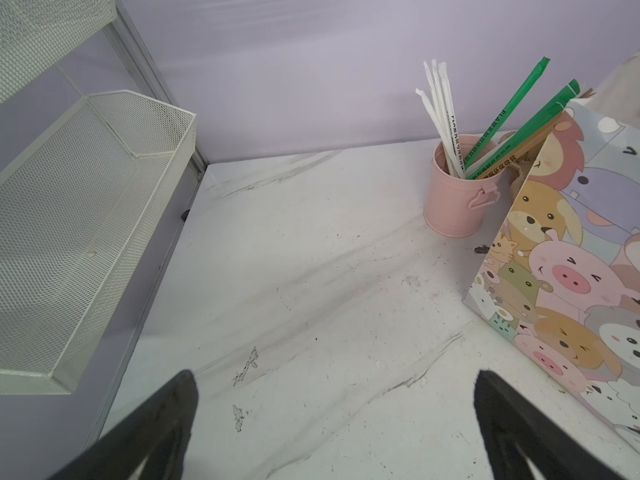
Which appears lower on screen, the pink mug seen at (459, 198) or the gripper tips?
The gripper tips.

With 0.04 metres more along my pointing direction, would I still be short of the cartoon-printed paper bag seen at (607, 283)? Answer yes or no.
Yes.

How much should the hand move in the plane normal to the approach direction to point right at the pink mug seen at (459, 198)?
Right 17.2 centimetres; down 4.7 centimetres.

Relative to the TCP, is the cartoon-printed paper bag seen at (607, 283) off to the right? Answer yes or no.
Yes.

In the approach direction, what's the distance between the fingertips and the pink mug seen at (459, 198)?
29.6 centimetres.

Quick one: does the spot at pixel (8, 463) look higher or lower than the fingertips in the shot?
Lower.

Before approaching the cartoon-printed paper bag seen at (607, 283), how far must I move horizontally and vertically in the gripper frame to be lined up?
Right 19.5 centimetres; down 3.3 centimetres.

